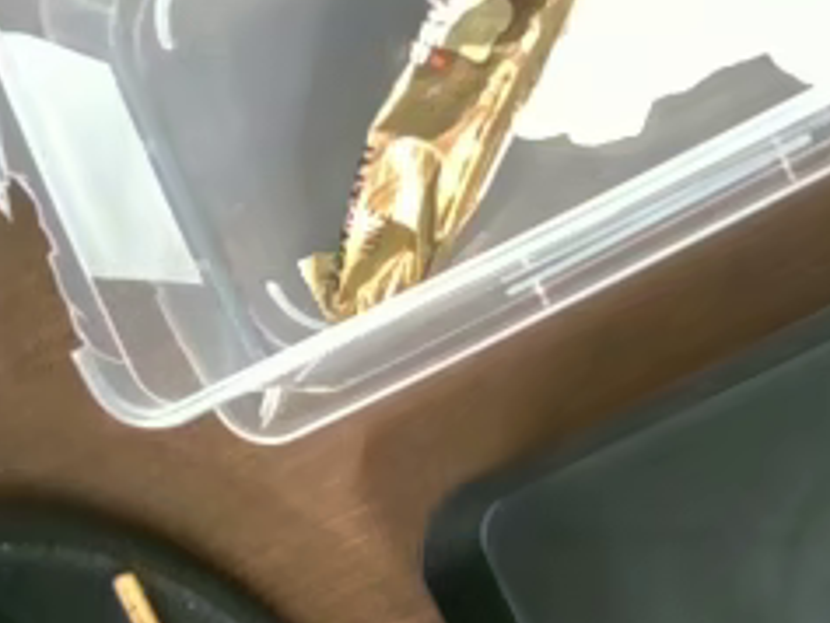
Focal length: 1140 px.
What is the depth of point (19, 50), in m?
0.329
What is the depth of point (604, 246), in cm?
36.0
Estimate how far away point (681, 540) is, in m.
0.365
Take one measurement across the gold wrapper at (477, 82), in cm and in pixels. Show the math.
Physical size ≈ 3.7 cm
Edges: (412, 52), (524, 104)
Size in the image = sqrt((524 - 412)^2 + (104 - 52)^2) = 123 px
